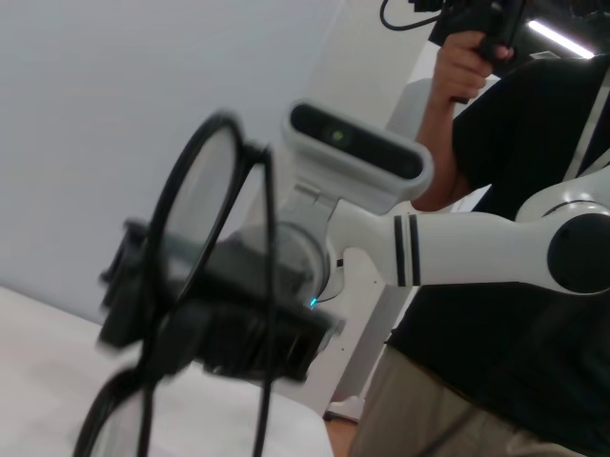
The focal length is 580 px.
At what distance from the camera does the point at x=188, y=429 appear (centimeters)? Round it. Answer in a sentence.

The point at x=188, y=429 lies at roughly 54 centimeters from the camera.

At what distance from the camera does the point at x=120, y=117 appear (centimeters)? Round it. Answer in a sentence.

The point at x=120, y=117 lies at roughly 65 centimeters from the camera.

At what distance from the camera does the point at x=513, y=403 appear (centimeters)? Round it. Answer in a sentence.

The point at x=513, y=403 lies at roughly 65 centimeters from the camera.

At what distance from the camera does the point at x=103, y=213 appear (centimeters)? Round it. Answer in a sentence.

The point at x=103, y=213 lies at roughly 67 centimeters from the camera.

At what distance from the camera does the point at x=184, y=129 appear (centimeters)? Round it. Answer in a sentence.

The point at x=184, y=129 lies at roughly 66 centimeters from the camera.

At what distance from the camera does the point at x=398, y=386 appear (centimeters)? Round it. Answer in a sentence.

The point at x=398, y=386 lies at roughly 74 centimeters from the camera.

